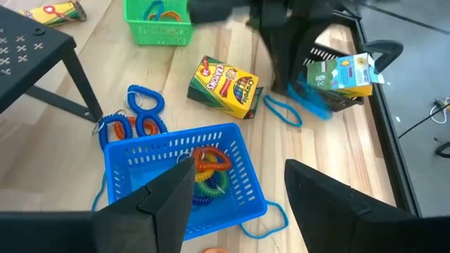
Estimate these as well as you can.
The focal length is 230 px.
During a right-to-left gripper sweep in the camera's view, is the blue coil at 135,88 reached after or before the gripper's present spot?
after
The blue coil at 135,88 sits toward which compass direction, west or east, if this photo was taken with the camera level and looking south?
east
